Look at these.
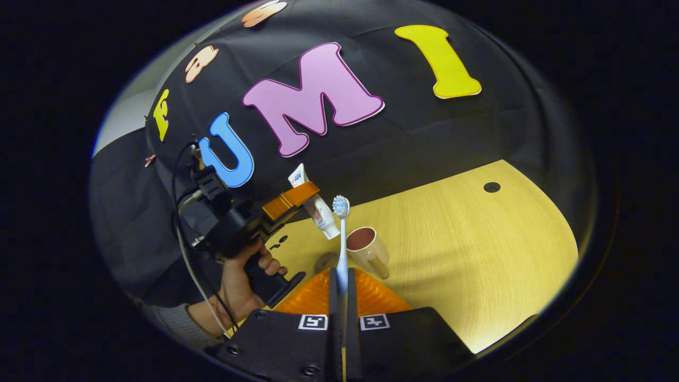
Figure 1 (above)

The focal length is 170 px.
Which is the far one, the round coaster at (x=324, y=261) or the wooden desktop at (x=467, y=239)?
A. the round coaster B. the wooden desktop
A.
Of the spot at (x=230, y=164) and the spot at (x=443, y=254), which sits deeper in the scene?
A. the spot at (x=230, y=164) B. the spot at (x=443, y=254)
A.
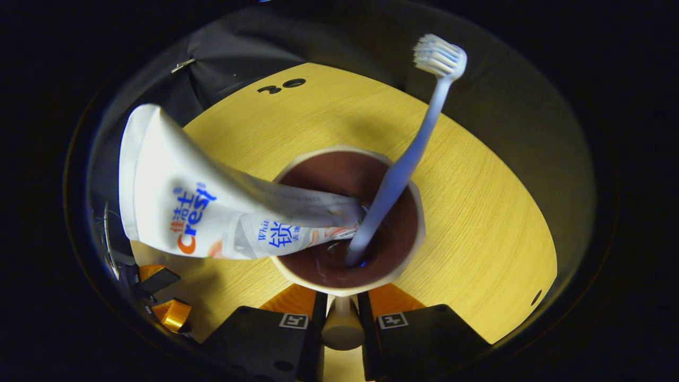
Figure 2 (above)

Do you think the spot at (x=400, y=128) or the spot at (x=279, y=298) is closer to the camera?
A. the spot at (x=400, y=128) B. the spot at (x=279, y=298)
B.
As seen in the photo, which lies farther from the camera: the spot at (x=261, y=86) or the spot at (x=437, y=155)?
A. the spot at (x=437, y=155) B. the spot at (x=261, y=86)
B.
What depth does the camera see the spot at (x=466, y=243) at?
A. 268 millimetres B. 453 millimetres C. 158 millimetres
C.
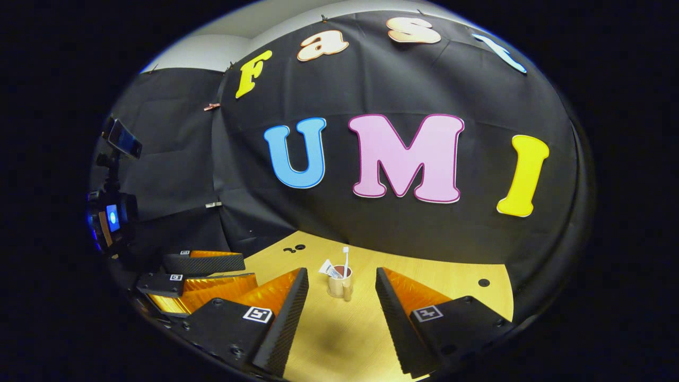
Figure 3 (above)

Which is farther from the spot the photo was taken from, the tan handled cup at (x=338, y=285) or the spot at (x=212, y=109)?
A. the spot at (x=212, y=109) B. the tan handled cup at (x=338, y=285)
A.
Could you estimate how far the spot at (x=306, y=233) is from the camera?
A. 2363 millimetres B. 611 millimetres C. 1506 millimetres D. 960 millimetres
D.
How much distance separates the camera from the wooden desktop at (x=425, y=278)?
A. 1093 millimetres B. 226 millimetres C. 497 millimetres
C.
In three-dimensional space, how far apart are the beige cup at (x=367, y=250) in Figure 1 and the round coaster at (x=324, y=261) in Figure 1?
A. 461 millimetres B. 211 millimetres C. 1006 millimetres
B.
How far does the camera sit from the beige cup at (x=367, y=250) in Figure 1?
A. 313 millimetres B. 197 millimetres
A.
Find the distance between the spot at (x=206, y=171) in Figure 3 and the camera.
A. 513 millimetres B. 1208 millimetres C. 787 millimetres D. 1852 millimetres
C.
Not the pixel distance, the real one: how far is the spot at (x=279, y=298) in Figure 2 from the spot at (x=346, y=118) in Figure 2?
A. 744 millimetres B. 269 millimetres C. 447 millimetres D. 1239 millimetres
B.
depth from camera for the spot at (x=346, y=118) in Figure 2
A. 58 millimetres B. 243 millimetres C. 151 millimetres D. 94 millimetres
B.
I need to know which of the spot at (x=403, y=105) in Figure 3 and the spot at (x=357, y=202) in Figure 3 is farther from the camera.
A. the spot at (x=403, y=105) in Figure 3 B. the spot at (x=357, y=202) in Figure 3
B.
